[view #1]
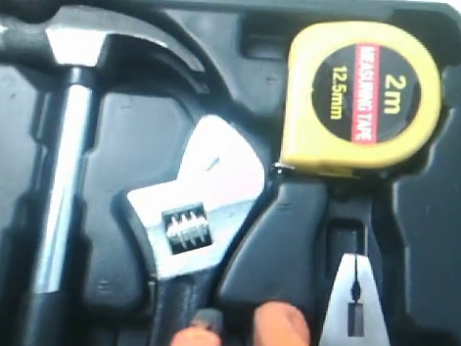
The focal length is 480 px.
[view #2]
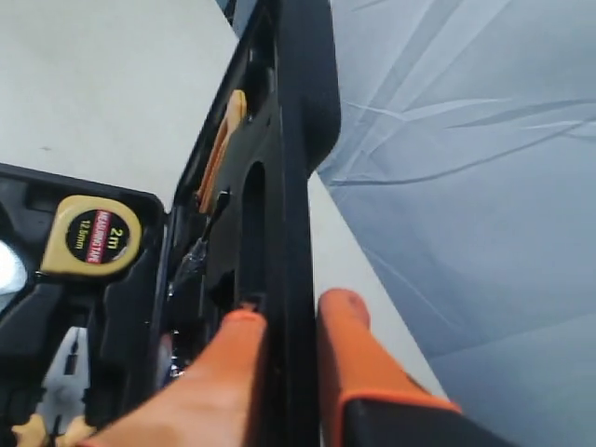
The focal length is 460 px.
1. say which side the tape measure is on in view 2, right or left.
Left
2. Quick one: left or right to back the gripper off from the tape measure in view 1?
Left
